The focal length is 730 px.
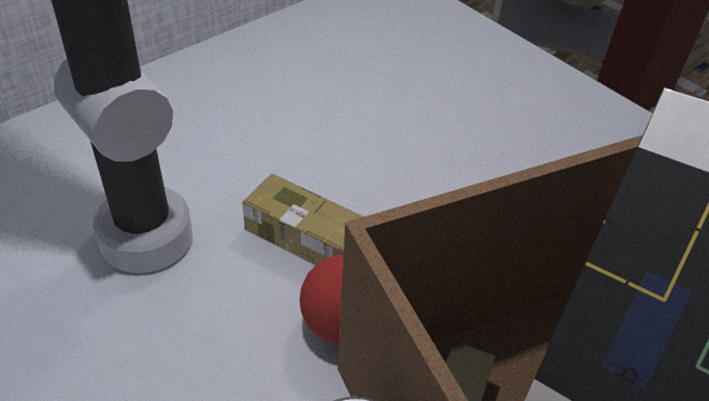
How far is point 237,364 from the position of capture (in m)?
0.572

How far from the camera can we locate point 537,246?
0.552 metres

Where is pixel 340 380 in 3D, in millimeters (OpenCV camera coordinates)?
(-11, 140, 565)

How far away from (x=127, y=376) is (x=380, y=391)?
20.8 cm

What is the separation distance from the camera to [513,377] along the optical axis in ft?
1.869

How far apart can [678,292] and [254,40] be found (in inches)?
24.53

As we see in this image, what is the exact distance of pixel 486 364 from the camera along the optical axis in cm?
53.7

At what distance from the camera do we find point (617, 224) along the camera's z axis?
41.1cm

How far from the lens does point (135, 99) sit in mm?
516

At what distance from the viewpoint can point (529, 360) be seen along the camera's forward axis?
22.88 inches

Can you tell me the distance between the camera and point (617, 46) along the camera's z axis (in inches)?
68.07

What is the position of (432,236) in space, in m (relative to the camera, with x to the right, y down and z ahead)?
(0.052, 0.024, 0.485)

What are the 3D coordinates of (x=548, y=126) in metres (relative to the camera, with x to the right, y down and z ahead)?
(0.211, -0.080, 0.795)

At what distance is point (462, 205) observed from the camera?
0.475 m

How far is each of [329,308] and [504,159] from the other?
11.73 inches
